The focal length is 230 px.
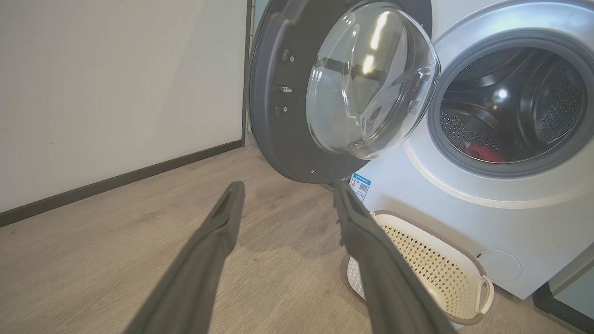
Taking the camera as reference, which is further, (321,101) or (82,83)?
(82,83)

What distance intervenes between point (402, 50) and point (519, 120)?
372 mm

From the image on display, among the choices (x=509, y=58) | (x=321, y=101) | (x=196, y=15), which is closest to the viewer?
(x=321, y=101)

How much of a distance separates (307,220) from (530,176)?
2.107 feet

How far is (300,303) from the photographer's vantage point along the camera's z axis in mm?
569

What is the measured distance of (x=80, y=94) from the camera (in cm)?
62.8

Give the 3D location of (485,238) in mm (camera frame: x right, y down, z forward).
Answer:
(545, 223, 631)

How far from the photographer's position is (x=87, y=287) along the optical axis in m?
0.55

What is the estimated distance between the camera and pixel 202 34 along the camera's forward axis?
817 millimetres

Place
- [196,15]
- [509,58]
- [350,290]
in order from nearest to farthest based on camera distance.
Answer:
[509,58] < [350,290] < [196,15]

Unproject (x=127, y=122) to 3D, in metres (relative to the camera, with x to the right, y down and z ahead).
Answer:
(-0.569, -0.132, 0.756)

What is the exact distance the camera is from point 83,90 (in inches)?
24.66

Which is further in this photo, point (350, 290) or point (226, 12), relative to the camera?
point (226, 12)

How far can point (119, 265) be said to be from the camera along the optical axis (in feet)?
2.02

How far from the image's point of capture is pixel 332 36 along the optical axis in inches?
14.08

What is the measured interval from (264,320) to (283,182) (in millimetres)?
580

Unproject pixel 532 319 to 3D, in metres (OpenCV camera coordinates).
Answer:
(0.670, 0.449, 0.587)

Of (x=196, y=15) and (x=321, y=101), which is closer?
(x=321, y=101)

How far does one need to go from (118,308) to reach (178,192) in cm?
44.4

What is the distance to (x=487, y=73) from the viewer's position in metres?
0.52

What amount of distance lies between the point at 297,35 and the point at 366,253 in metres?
0.33

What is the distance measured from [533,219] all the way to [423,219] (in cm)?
27.1

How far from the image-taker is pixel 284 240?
0.74 meters
